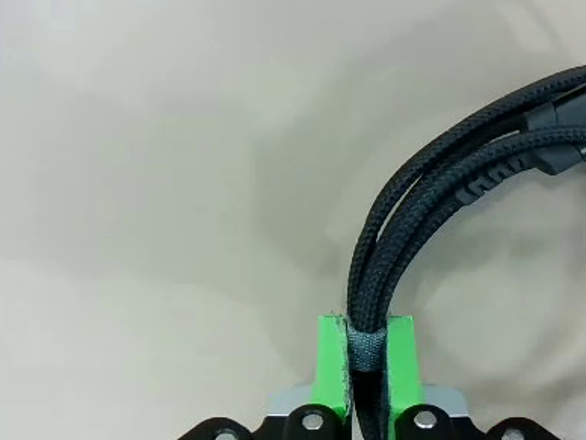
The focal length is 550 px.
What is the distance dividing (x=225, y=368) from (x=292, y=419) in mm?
72

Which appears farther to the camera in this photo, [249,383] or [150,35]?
[249,383]

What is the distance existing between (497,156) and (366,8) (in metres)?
0.06

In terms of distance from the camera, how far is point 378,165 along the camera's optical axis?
0.16 metres

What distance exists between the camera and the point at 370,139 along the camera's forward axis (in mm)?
157

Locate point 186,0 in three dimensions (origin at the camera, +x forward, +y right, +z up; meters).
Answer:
(0.149, -0.032, 0.064)

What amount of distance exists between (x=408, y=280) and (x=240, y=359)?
5.9 cm

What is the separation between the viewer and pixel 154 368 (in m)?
0.17

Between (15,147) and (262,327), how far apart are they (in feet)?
0.32

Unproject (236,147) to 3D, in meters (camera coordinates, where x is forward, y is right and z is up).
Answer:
(0.158, -0.017, 0.021)

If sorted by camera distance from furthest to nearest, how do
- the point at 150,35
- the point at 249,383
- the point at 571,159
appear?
the point at 249,383 → the point at 150,35 → the point at 571,159

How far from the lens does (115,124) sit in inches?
6.18

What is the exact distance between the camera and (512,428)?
9.7cm

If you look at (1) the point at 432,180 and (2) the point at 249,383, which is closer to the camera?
(1) the point at 432,180

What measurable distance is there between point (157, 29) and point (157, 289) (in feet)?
0.26

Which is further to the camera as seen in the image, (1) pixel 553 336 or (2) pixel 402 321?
(1) pixel 553 336

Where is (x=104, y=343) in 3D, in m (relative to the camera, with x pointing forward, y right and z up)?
(0.172, -0.063, -0.041)

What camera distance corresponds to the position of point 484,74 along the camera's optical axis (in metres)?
0.15

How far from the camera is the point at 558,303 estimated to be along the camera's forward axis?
16.7 centimetres

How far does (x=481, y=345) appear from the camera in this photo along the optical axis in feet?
0.56

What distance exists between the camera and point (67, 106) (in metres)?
0.16

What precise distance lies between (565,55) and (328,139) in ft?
0.26

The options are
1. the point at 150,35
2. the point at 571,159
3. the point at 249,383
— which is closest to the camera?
the point at 571,159
